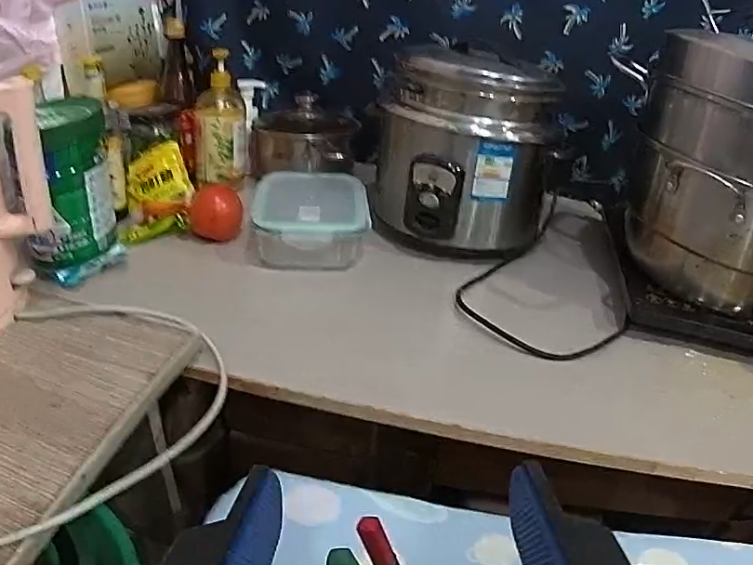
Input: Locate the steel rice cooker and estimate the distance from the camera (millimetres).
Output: (467, 158), 680 millimeters
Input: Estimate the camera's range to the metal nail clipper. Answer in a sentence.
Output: I'd need a view that shows the metal nail clipper, and this one doesn't.
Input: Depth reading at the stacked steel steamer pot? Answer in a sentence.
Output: I'd say 535 millimeters.
